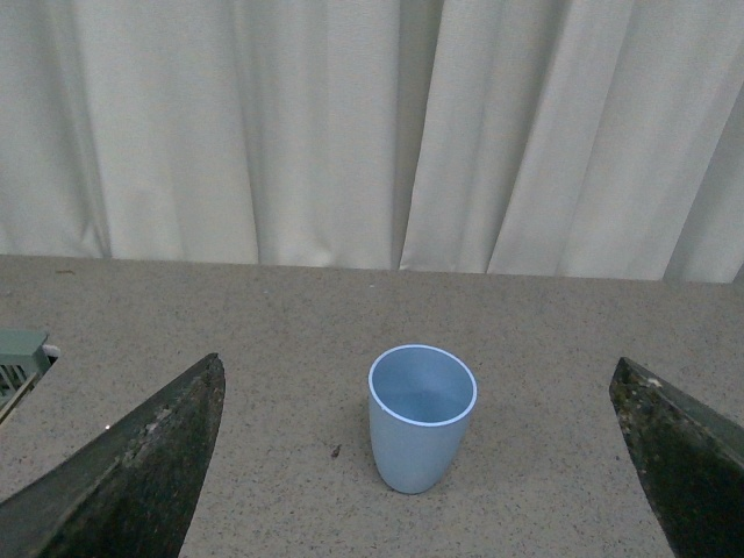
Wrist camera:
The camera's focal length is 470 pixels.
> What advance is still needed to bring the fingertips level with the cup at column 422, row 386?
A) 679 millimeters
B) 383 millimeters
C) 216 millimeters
C) 216 millimeters
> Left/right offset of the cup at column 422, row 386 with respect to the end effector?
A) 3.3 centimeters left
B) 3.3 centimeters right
B) 3.3 centimeters right
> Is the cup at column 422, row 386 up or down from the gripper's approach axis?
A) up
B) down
B) down
